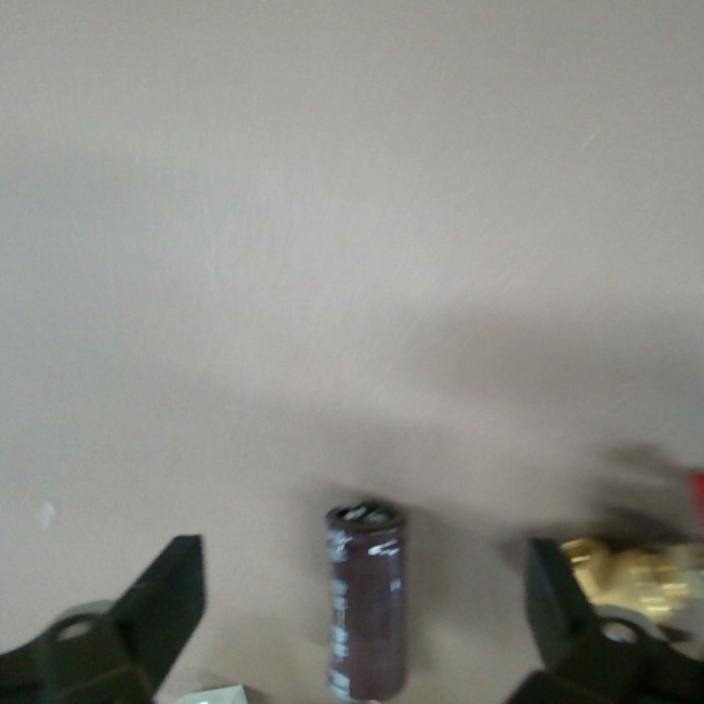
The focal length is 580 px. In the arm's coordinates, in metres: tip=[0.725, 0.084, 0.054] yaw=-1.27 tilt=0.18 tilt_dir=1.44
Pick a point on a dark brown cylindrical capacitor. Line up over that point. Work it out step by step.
Dark brown cylindrical capacitor: pixel (369, 529)
Spot straight below the gripper: (384, 538)
Offset right in the image ~ -0.005 m
Offset up in the image ~ 0.003 m
Image right, in the arm's axes = (cos(yaw), sin(yaw)) = (cos(-1.27), sin(-1.27)) = (0.296, -0.955)
Image up, in the arm's axes = (-sin(yaw), cos(yaw)) = (0.955, 0.296)
Move = offset right * image right + offset up * image up = -0.005 * (0.296, -0.955) + 0.003 * (0.955, 0.296) = (0.001, 0.006) m
Target = tip + move = (0.725, 0.084) + (0.001, 0.006) = (0.726, 0.090) m
Length of the move = sqrt(0.001**2 + 0.006**2) = 0.006 m
Already lined up (within 0.02 m)? 0.006 < 0.02, so yes
